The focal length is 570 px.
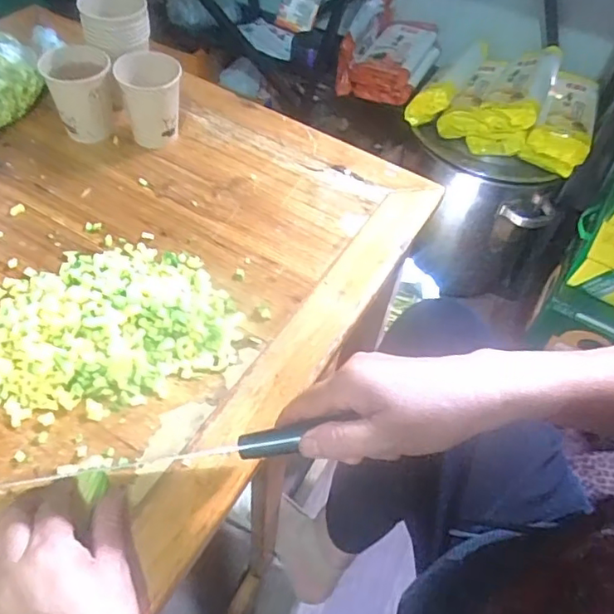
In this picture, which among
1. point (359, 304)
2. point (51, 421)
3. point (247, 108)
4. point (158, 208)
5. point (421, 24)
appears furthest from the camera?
point (421, 24)

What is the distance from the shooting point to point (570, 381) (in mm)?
363

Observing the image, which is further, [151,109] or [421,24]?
[421,24]

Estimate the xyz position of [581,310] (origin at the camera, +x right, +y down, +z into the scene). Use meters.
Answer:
(0.533, 0.006, 1.105)

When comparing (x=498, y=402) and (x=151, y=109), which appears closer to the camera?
(x=498, y=402)

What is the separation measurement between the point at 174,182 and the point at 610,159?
999 mm

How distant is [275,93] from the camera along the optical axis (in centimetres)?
139.3

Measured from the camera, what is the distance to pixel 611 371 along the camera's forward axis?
0.38 meters

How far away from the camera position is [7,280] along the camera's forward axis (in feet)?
1.74

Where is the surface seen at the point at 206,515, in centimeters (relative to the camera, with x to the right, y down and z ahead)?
(-7.3, 15.1, 42.8)

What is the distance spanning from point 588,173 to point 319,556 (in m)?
0.97

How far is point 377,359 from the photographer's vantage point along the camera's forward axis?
0.38 metres

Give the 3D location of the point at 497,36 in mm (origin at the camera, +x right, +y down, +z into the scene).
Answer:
(455, -648, 1313)

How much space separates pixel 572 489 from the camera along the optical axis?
0.55m

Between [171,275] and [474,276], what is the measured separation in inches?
39.26

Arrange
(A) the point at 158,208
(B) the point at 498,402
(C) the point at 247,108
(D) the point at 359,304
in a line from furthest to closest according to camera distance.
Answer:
1. (C) the point at 247,108
2. (A) the point at 158,208
3. (D) the point at 359,304
4. (B) the point at 498,402

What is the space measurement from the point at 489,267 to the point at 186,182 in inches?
36.26

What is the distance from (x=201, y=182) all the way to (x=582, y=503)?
1.660 ft

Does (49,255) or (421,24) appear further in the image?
(421,24)

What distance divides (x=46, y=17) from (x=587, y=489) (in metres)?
0.90

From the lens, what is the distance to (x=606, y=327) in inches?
43.39

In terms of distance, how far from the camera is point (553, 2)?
109.4 centimetres

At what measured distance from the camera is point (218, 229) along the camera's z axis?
0.60 metres
